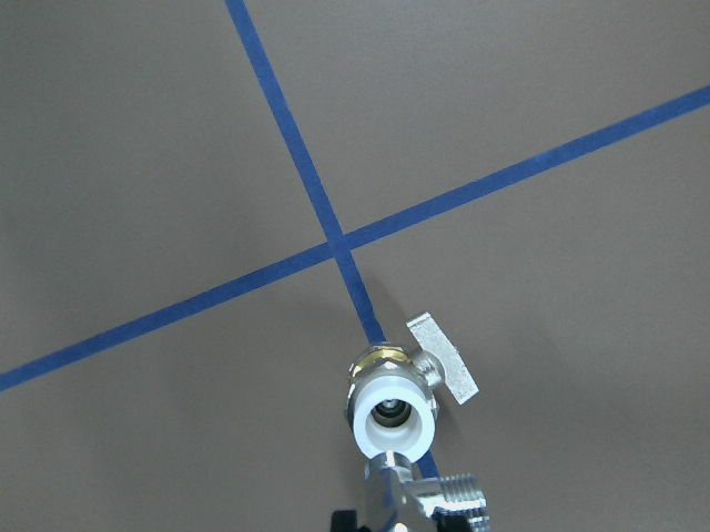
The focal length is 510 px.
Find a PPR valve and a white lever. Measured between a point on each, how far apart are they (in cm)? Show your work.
PPR valve: at (391, 413), depth: about 23.2 cm
White lever: at (444, 359), depth: about 24.9 cm
Offset across the image: about 3.5 cm
Depth offset = 24.9 - 23.2 = 1.7 cm
Distance = sqrt(offset across the image^2 + depth offset^2) = sqrt(3.5^2 + 1.7^2) = 3.9 cm
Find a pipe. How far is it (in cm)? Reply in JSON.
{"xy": [427, 500], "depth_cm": 15.9}
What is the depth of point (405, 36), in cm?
29.3
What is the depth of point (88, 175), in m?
0.305
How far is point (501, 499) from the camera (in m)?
0.305
